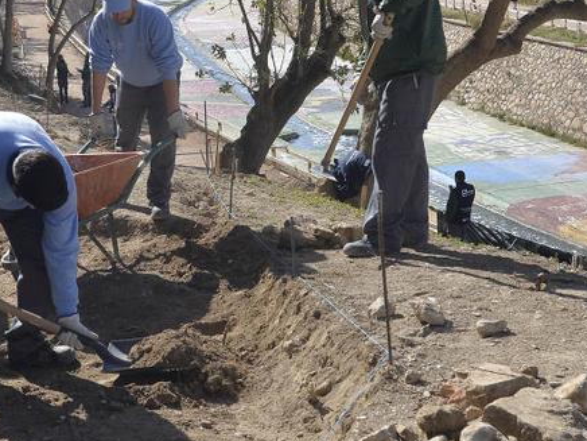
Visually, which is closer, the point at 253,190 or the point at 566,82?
the point at 253,190

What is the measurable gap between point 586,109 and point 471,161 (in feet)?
12.1

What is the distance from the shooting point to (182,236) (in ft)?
23.6

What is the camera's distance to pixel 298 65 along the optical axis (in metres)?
12.3

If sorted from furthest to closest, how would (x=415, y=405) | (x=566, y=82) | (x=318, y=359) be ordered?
1. (x=566, y=82)
2. (x=318, y=359)
3. (x=415, y=405)

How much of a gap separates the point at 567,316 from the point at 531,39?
84.7 feet

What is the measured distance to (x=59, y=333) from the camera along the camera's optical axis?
192 inches

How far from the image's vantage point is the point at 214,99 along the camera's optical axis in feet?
111

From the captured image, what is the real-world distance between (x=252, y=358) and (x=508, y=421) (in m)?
2.05

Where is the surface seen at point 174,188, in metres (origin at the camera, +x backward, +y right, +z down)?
(-8.41, -0.94, -0.25)

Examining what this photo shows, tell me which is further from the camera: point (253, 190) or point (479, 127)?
point (479, 127)

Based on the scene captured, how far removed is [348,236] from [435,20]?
1.45 meters

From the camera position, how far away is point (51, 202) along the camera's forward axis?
4471mm

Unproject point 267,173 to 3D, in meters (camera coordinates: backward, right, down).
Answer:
(-16.90, -0.42, -0.74)

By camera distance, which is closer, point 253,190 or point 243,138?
point 253,190

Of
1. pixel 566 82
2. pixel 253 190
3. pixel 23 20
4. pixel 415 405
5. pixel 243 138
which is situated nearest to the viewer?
pixel 415 405

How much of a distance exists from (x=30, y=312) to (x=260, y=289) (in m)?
1.55

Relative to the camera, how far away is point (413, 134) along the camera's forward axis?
628 cm

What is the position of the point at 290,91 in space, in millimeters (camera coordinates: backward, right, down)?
(-12322, -39, -1487)

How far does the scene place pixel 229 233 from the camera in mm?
6947

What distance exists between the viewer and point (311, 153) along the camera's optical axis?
26444 millimetres

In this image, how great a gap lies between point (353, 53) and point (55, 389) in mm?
7606

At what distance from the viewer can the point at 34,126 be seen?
15.9ft
